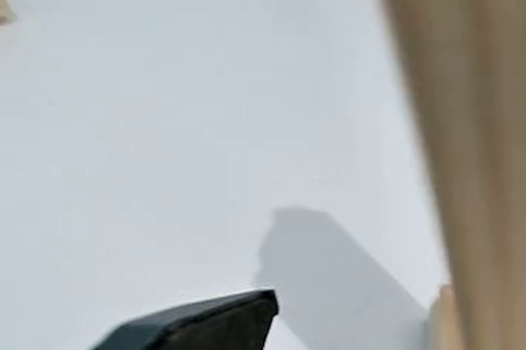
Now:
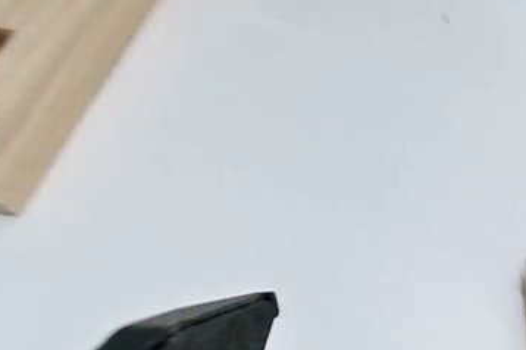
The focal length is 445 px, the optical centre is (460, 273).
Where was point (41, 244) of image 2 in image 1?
out of view
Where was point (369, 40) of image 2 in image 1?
out of view
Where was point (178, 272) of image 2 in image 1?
out of view
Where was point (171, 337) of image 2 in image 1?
on the gripper
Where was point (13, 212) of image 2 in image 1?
out of view
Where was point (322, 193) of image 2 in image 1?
out of view
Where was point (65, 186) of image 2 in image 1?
out of view
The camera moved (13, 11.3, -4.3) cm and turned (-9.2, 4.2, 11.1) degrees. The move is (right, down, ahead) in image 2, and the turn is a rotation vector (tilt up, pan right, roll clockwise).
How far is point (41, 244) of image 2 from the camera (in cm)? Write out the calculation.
Match in image 1: out of view, so can't triangulate
Depth ≈ 15.4 cm
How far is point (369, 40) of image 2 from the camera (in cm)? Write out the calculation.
Match in image 1: out of view, so can't triangulate
Depth ≈ 21.6 cm
